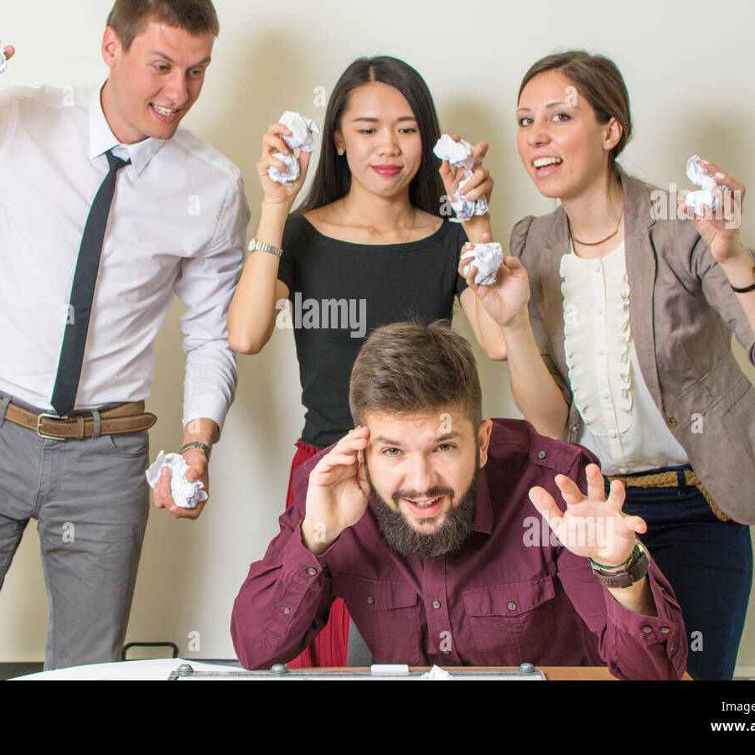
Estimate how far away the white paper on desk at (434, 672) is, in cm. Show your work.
Endpoints: (421, 675), (451, 675)
Actual size: about 4.6 cm
Size in the image = 451 - 421 = 30 px
Focal length: about 920 px
Depth = focal length * actual size / size in the image = 920 * 4.6 / 30 = 141.1 cm
